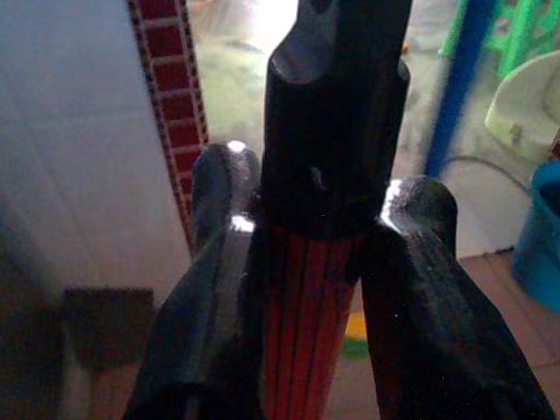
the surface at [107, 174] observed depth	70.9 cm
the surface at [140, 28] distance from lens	55.7 cm
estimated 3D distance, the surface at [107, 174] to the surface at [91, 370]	39.9 cm
